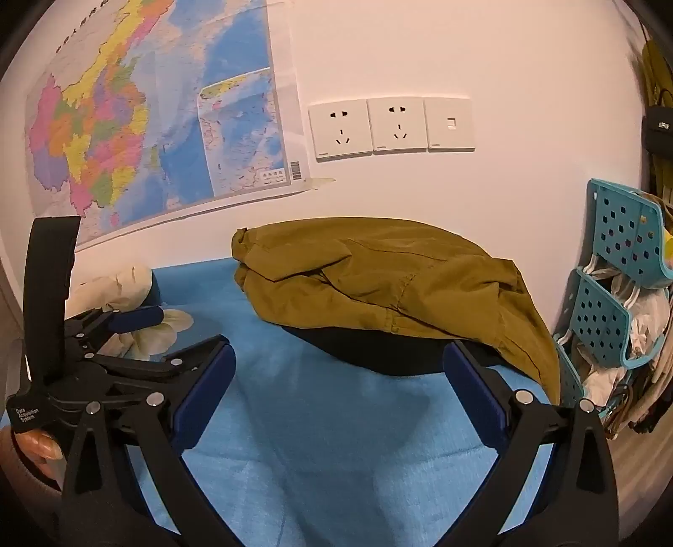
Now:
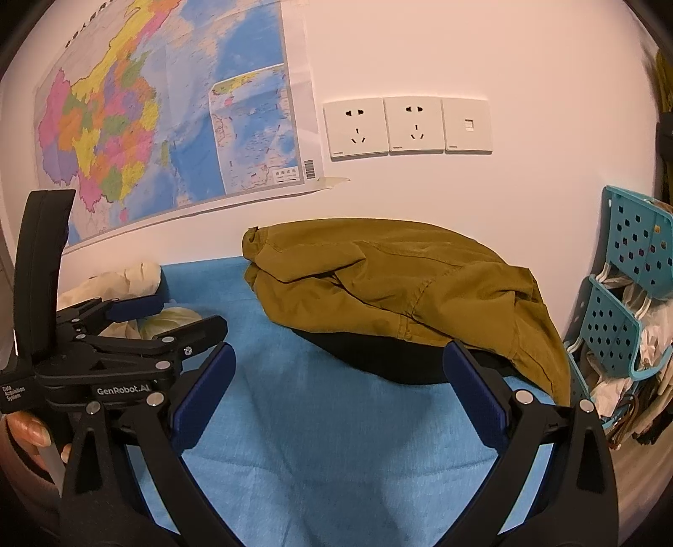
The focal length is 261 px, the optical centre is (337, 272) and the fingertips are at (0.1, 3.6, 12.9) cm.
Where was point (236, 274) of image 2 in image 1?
[226, 275]
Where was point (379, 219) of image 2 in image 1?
[364, 217]
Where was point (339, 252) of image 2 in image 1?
[325, 250]
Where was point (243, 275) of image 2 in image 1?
[233, 276]
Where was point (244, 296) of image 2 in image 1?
[234, 296]
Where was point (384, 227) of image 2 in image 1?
[368, 224]
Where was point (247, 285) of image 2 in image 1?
[237, 285]
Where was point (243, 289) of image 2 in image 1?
[233, 289]
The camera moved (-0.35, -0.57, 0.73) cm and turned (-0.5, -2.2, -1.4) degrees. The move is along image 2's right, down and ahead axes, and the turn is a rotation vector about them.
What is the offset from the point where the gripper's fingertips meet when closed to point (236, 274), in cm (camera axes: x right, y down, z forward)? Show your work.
Same point in image 1: (226, 275)
Lens distortion: small
Without the rotation = (226, 275) rotated by (0.5, 2.2, 1.4) degrees = (238, 270)
Shift in y = 270 - 274 = -4 px, too small to triangulate
Depth ≈ 35.3 cm
Right of the camera ≈ -14.5 cm
Down from the camera ≈ 0.3 cm
Offset = (right, down, depth) - fingertips = (-14.5, 0.3, 35.3) - (0.1, 3.6, 12.9) = (-14.6, -3.3, 22.4) cm
Would closing now pinch that exact spot? no
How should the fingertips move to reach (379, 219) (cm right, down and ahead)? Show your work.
Same point in image 1: (364, 217)
Lens distortion: small
Without the rotation = (364, 217) rotated by (0.5, 2.2, 1.4) degrees = (376, 215)
Shift in y = 215 - 219 = -4 px, too small to triangulate
Depth ≈ 33.7 cm
Right of the camera ≈ 5.6 cm
Down from the camera ≈ -7.0 cm
Offset = (right, down, depth) - fingertips = (5.6, -7.0, 33.7) - (0.1, 3.6, 12.9) = (5.5, -10.6, 20.8) cm
Would closing now pinch that exact spot? no
